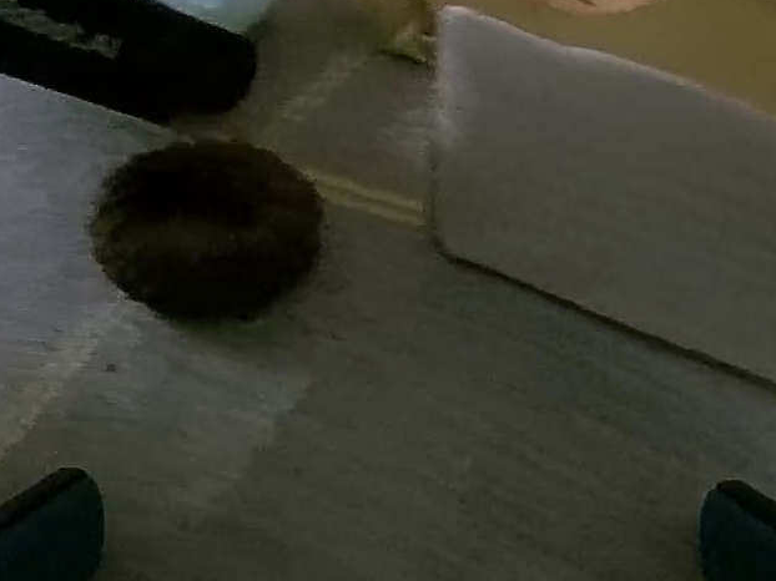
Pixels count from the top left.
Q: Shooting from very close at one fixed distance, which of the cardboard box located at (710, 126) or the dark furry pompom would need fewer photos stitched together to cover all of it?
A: The dark furry pompom.
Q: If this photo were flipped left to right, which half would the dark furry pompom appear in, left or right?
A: Right.
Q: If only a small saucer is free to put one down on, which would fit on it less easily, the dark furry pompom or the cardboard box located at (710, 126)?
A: The cardboard box.
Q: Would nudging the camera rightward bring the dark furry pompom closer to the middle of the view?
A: No.
